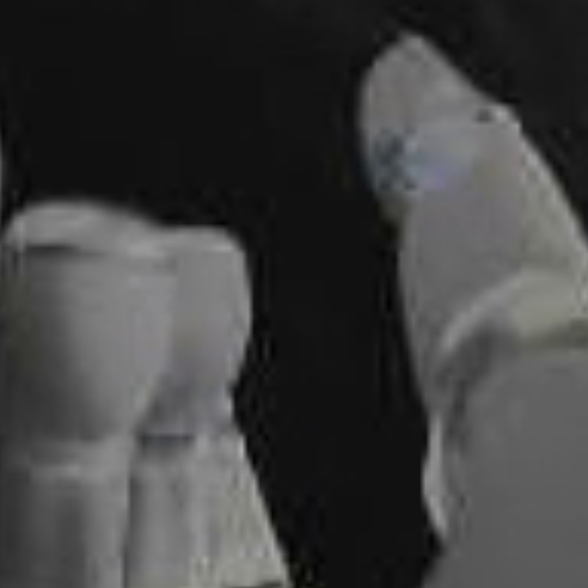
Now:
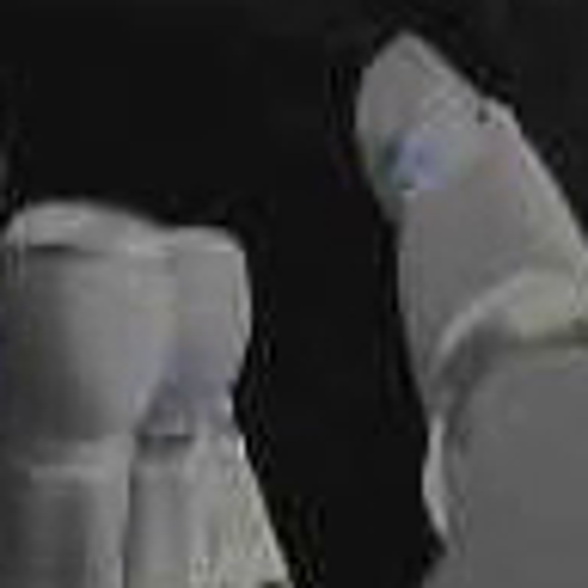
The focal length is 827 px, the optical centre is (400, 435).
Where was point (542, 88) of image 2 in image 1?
[543, 90]
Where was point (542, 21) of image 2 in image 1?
[541, 22]
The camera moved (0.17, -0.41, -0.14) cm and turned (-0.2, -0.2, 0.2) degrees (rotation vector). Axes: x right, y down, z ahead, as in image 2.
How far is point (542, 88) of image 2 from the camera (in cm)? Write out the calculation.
In image 1: (543, 90)
Lens distortion: too large to triangulate
Depth ~ 102.4 cm
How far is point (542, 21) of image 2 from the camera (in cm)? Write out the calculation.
In image 1: (541, 22)
Lens distortion: too large to triangulate
Depth ~ 106.1 cm
